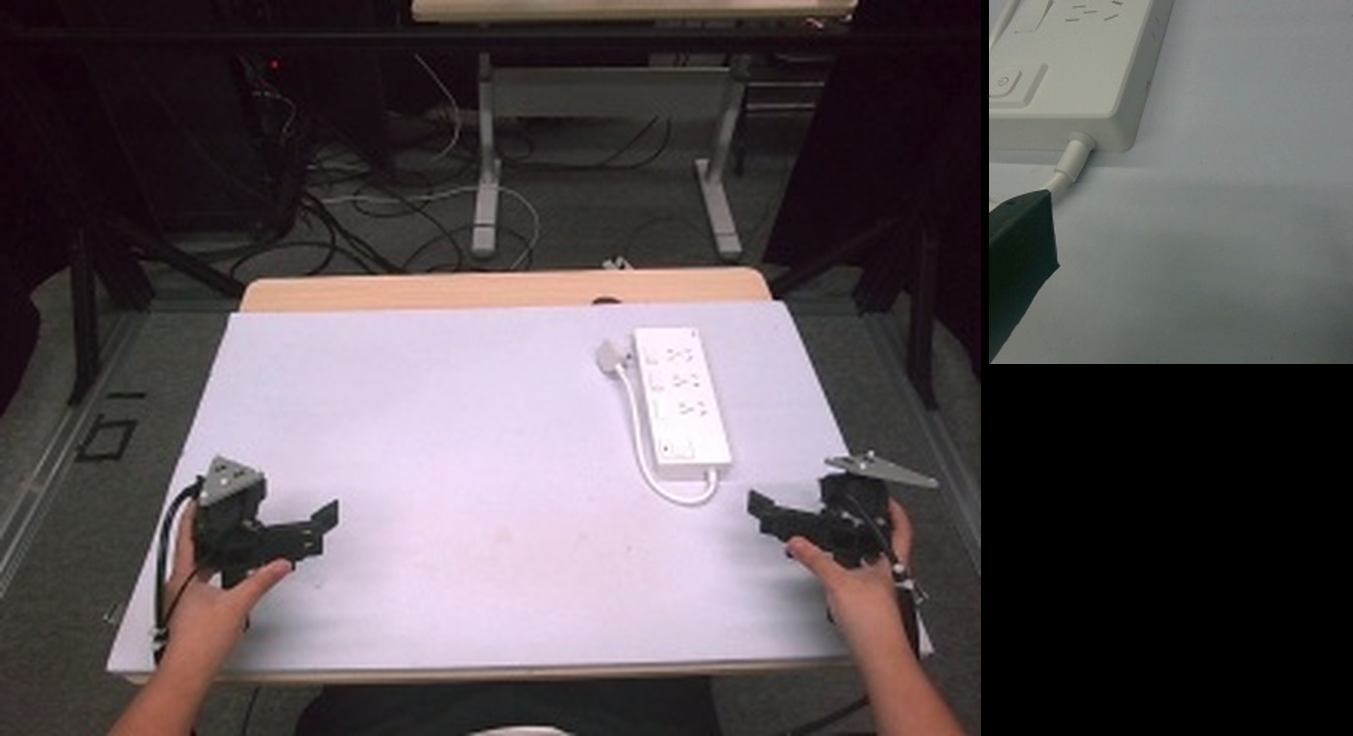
Q: Tell me whether the spot at column 1077, row 34 is closer to the camera than the spot at column 1068, row 194.
[a] Yes
[b] No
A: b
Q: the spot at column 1077, row 56 further than 0.12 m from cam
[a] Yes
[b] No
A: a
Q: Give an estimate of the distance between the spot at column 1202, row 302 and the power strip at column 1070, row 64.
[a] 0.573 m
[b] 0.268 m
[c] 0.059 m
[d] 0.125 m
A: d
